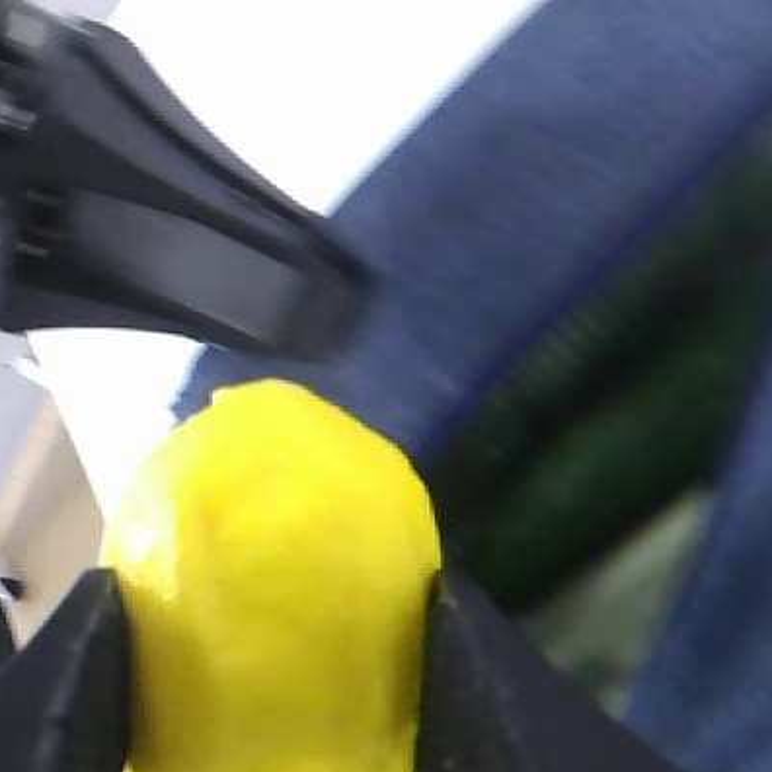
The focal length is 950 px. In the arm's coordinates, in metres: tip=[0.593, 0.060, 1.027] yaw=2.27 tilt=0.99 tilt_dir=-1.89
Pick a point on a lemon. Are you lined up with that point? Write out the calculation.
Lemon: at (273, 554)
Going straight down, the gripper lands at: (272, 633)
Error right in the picture ~ 0.012 m
Error up in the picture ~ 0.005 m
Picture right, in the arm's axes = (cos(yaw), sin(yaw)) = (cos(2.27), sin(2.27)) = (-0.644, 0.765)
Picture up, in the arm's axes = (-sin(yaw), cos(yaw)) = (-0.765, -0.644)
Move = error right * picture right + error up * picture up = 0.012 * (-0.644, 0.765) + 0.005 * (-0.765, -0.644) = (-0.012, 0.006) m
Target = tip + move = (0.593, 0.060) + (-0.012, 0.006) = (0.581, 0.066) m
Length of the move = sqrt((-0.012)**2 + 0.006**2) = 0.013 m
Lined up (within 0.02 m)? 0.013 < 0.02, so yes
